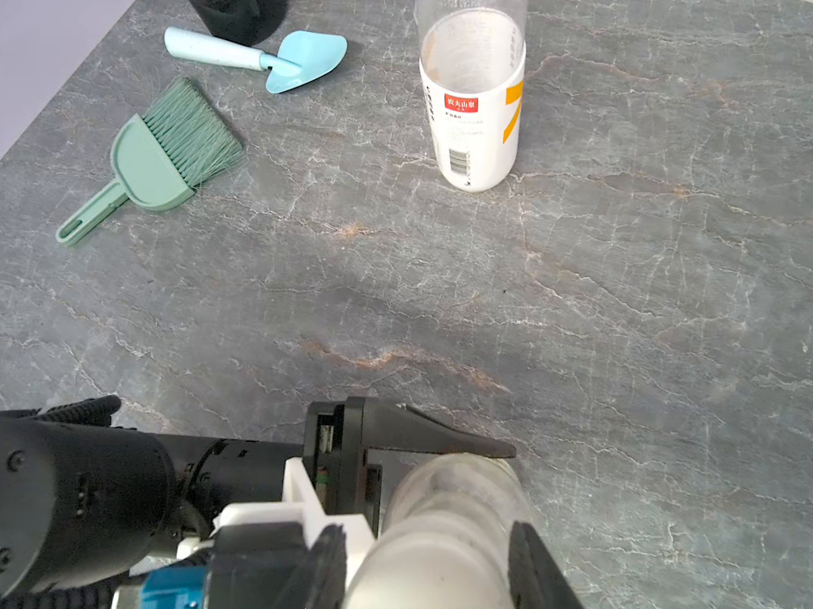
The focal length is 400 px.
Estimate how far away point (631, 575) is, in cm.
25.1
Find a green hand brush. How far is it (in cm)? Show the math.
Location: (177, 145)
Edge pixels: (64, 243), (216, 112)
Size in the image = sqrt((216 - 64)^2 + (243 - 112)^2) = 201 px
Real size ≈ 19.0 cm
Distance from the camera = focal length * real size / size in the image = 400 * 19.0 / 201 = 37.8 cm
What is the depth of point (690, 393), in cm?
27.4
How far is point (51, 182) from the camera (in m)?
0.418
